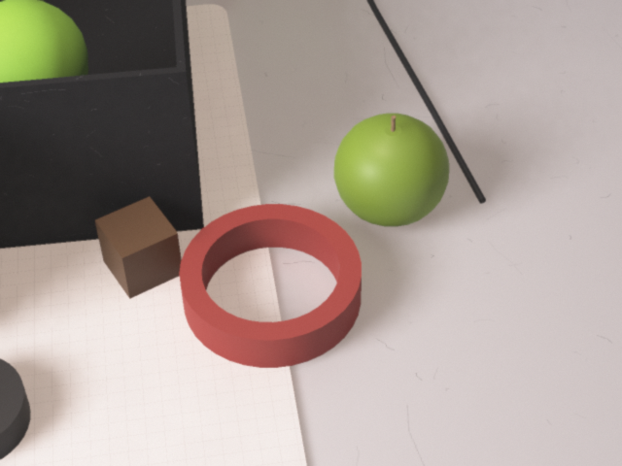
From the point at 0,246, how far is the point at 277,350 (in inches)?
7.39

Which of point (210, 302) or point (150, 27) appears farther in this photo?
point (150, 27)

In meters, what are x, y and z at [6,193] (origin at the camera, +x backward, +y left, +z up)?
(-0.702, 0.171, 0.022)

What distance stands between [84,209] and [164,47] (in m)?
0.182

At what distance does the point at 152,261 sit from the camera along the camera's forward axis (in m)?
0.695

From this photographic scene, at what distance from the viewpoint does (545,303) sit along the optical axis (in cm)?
70.1

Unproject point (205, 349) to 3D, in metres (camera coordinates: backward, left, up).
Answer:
(-0.679, 0.057, -0.064)

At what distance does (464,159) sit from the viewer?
782mm

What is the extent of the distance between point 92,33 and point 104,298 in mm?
242

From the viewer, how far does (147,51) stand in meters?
0.853

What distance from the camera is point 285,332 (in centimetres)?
65.6

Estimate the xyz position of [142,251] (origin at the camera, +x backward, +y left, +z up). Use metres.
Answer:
(-0.686, 0.093, -0.010)

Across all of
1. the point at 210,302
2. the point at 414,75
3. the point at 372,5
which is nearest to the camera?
the point at 210,302

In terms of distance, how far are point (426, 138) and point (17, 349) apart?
25.6cm

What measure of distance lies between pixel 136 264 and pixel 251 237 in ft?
0.232

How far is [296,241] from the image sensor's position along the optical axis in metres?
0.722

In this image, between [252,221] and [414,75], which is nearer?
[252,221]

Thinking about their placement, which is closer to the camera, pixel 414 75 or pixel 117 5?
pixel 414 75

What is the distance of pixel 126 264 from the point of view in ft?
2.248

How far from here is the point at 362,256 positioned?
72.7 centimetres

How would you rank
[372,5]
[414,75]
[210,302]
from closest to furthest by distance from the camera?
1. [210,302]
2. [414,75]
3. [372,5]

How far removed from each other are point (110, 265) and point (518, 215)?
24.3 centimetres

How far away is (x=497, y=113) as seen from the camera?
0.812m
